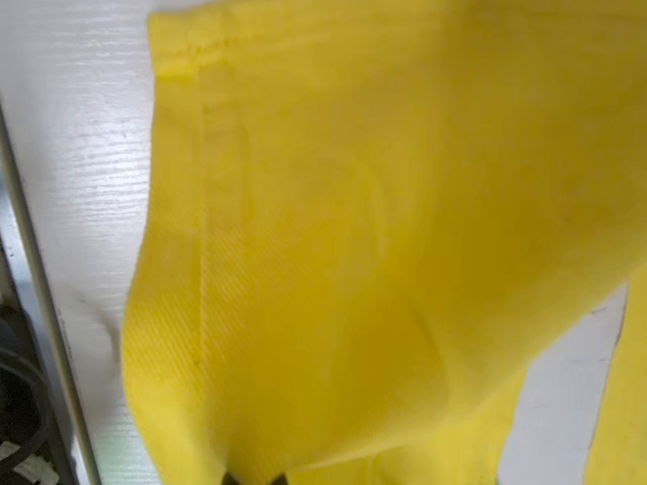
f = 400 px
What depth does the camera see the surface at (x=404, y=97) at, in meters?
0.168 meters

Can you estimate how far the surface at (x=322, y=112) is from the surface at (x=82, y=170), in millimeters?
103 millimeters

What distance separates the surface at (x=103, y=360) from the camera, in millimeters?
182 millimeters

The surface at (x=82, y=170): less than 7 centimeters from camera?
no

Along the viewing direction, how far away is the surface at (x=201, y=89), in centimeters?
15.4 centimeters

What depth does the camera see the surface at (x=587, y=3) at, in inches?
6.7 inches

